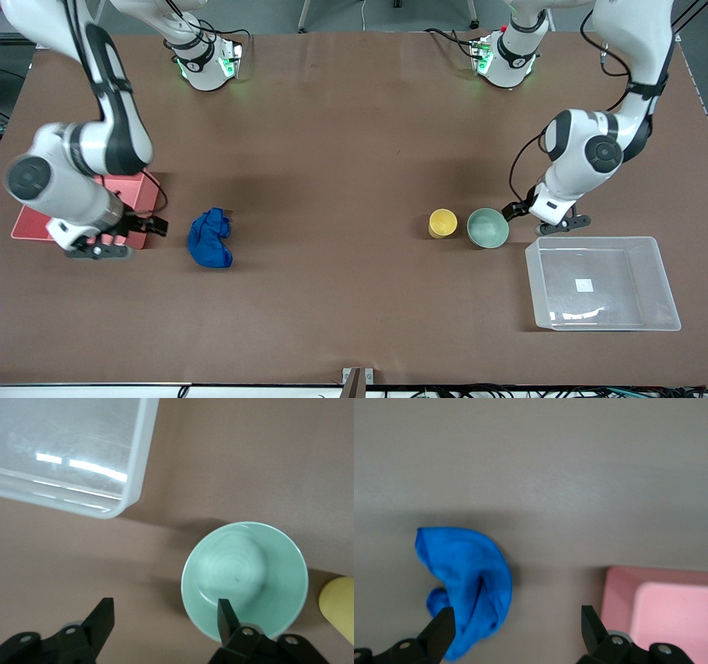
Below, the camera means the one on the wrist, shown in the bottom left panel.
**Question:** Do we move right or left to line up with the tub at 130,492?
**Answer:** left

**Question:** Give the lateral move that would center the gripper on the cup at 337,605.
**Answer:** 17.5 centimeters to the right

**Question:** The tub at 130,492: how far above or below the gripper axis, as the wrist camera sees it?
**Answer:** 9.0 centimeters up

